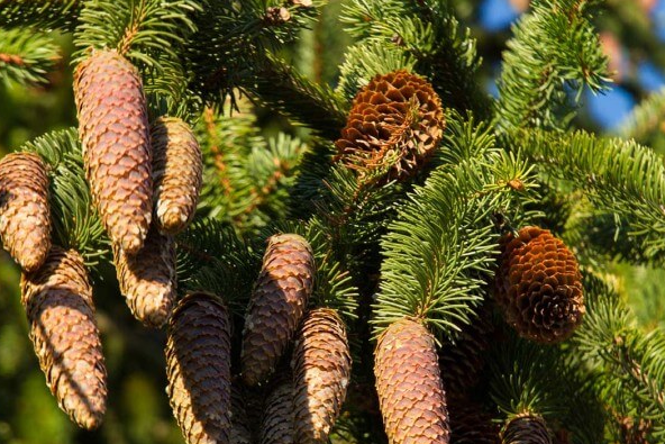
the depth at the closed pine cone at (413,408)? (Unit: centimeters) Answer in JSON.

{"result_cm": 97.0}

which is nearer, the pine cone at (117,144) or the spot at pixel (529,61)
Answer in JSON.

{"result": "pine cone at (117,144)"}

How much distance lies between the pine cone at (117,144) and the closed pine cone at (413,408), point to point? (Unit: centimeters) Answer in JSON.

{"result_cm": 21.5}

i need the depth for the spot at pixel (147,280)
(Unit: centimeters) Answer in JSON.

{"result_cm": 93.3}

What's the depth to the spot at pixel (64,306)? (Unit: centimeters) Answer in JSON.

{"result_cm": 95.3}

Now find how far the spot at pixel (529,61) is from the spot at pixel (147,280). (Unit: centimeters) Answer in JSON.

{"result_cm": 36.0}

How far away does the spot at pixel (437,59) sit from the point where this was shot? (Unit: centimeters) Answer in JSON.

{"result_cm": 120.7}

